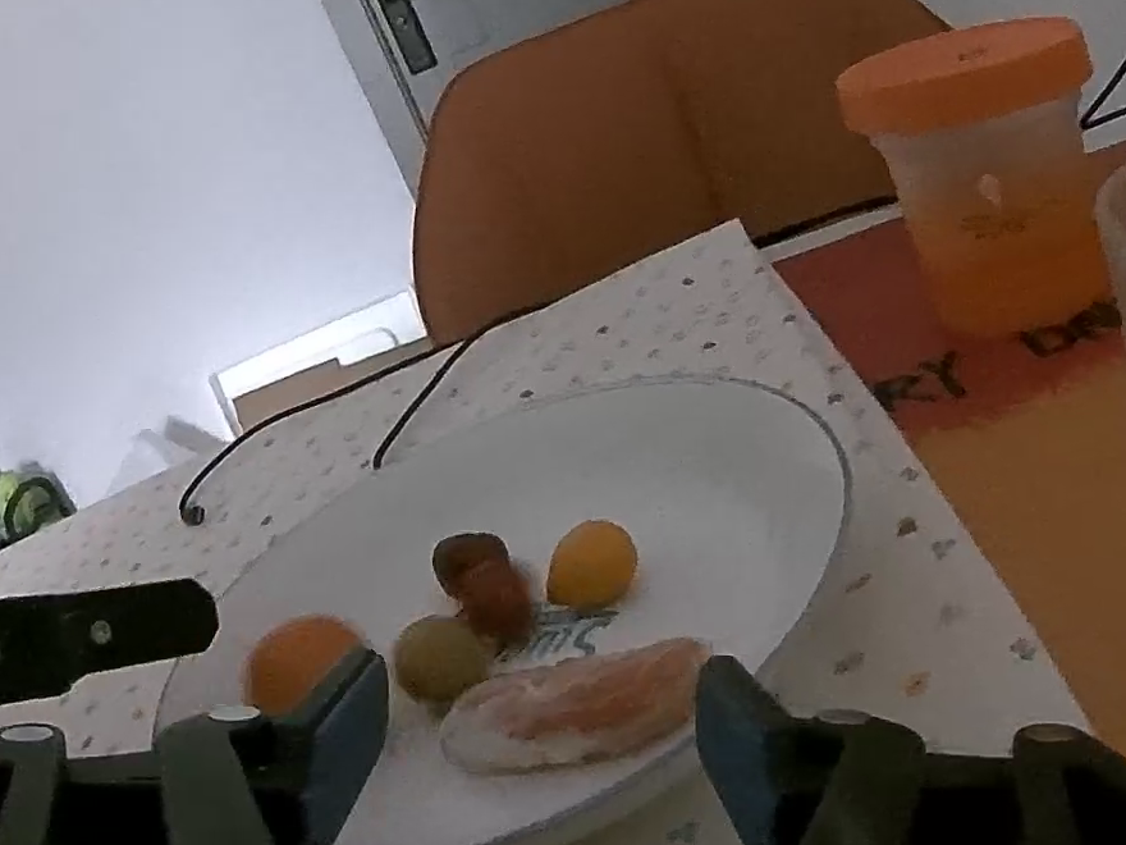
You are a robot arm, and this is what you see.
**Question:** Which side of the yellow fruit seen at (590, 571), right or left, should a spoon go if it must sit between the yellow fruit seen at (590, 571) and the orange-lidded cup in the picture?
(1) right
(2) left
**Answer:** 1

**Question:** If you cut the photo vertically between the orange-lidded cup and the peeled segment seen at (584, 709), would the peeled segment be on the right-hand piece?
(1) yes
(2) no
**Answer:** 2

